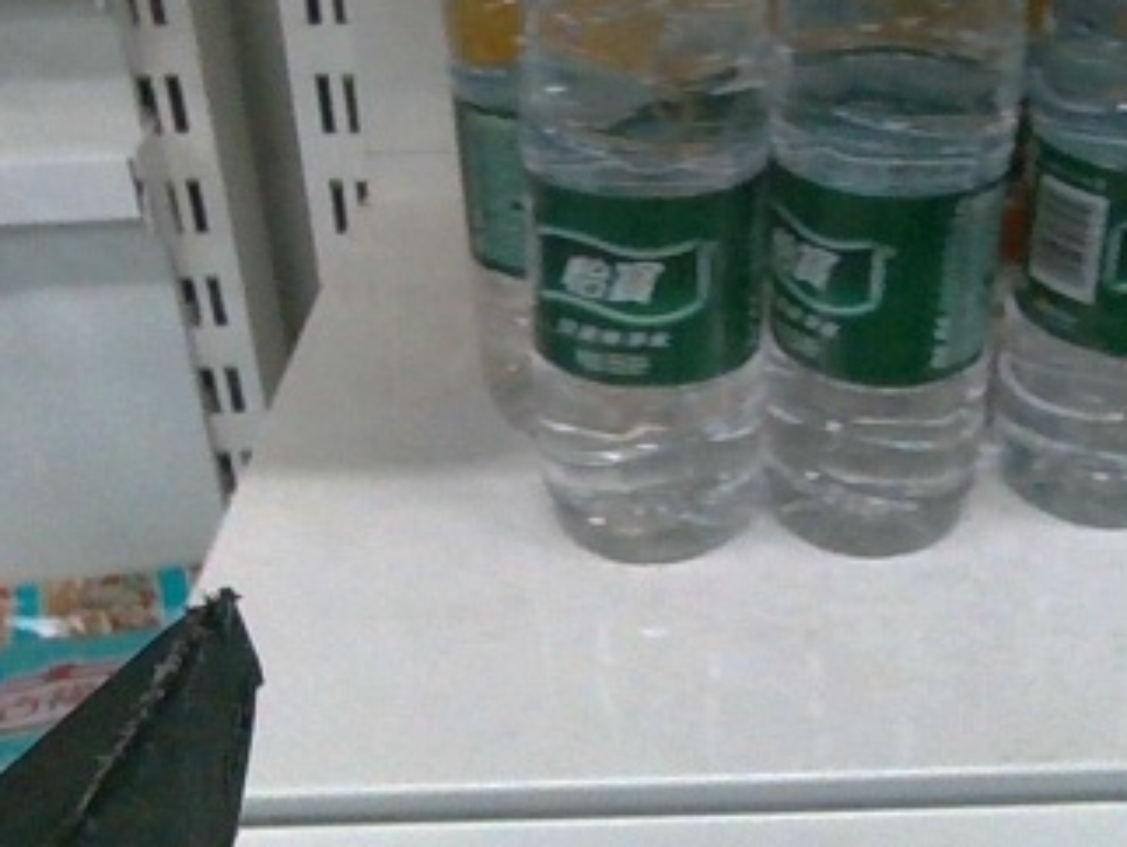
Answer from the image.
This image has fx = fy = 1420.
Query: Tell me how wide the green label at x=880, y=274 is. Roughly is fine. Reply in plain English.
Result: Roughly 55 mm.
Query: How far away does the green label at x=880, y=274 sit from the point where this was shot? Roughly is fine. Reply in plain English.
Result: 352 mm or so.
